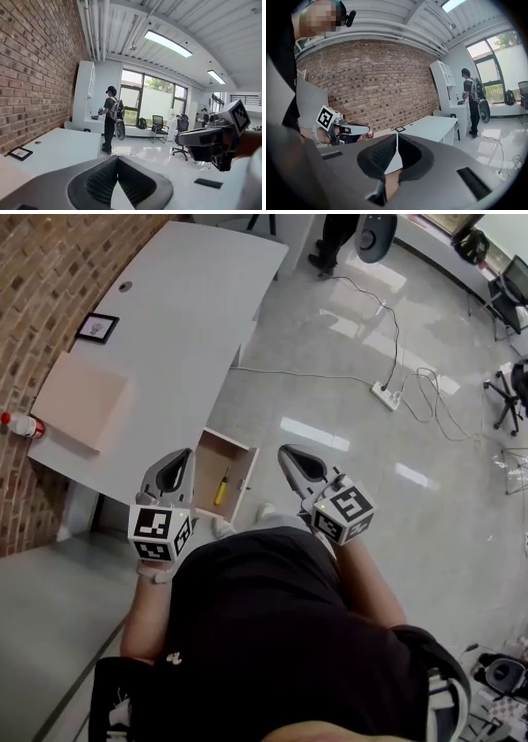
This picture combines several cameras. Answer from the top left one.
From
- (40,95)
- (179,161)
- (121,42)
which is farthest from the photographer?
(121,42)

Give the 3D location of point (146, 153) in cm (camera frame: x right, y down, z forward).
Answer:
(46.4, 129.9, 219.7)

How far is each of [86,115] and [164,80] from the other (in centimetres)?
367.3

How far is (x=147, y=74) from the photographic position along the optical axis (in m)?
3.763

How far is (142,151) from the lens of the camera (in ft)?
7.305

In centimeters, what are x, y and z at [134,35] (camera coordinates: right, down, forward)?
(14.9, -176.2, 200.7)

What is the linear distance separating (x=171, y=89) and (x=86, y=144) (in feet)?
14.321

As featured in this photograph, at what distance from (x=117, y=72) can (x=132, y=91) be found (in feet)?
3.149

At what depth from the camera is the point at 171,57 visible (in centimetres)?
278.3

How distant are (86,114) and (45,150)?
1.776 metres

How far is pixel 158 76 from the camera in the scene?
388.4 centimetres

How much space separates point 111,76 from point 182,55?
2.215 m

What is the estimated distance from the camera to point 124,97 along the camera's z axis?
345.2cm

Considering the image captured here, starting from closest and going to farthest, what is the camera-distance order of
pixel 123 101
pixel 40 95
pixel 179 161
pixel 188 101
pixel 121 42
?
pixel 40 95 < pixel 179 161 < pixel 121 42 < pixel 123 101 < pixel 188 101

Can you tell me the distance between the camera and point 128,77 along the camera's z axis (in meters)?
3.470

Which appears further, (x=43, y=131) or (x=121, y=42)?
(x=121, y=42)

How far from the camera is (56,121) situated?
3.012 ft

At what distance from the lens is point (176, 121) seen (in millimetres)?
3681

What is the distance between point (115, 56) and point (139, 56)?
838mm

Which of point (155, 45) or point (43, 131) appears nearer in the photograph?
point (43, 131)

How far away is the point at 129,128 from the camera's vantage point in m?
3.192

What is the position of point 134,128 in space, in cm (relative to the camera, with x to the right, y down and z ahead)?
(14.6, 90.3, 325.6)
